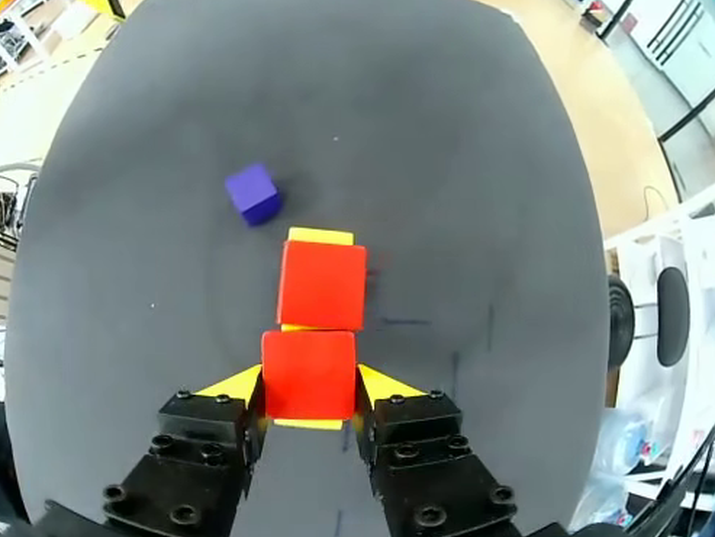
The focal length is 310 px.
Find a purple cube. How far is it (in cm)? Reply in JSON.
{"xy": [251, 189], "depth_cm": 21.1}
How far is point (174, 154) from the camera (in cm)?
24.9
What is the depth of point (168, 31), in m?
0.299
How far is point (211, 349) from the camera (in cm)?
21.2
